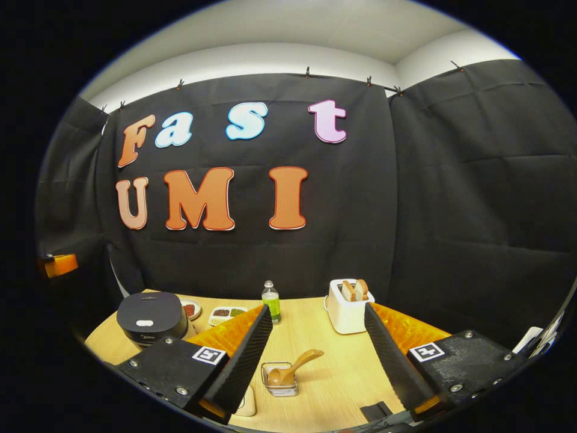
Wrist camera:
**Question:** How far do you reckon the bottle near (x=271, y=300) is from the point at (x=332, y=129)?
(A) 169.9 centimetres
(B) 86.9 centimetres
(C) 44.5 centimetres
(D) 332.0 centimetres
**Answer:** B

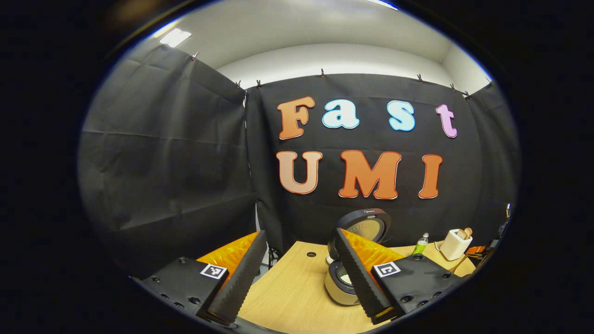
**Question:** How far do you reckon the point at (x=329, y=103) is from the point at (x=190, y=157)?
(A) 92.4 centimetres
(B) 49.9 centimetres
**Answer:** A

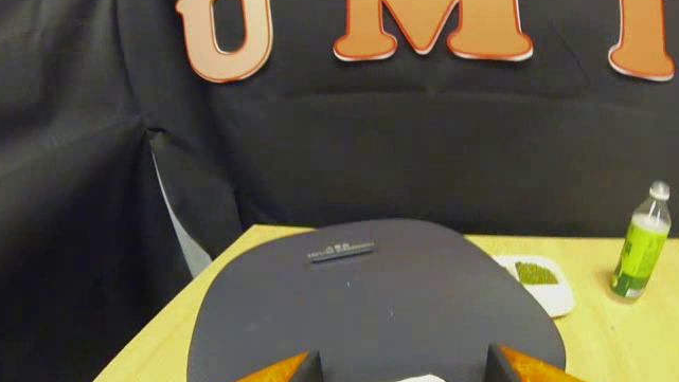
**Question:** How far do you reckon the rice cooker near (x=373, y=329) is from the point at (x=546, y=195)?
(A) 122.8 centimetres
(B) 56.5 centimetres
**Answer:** B

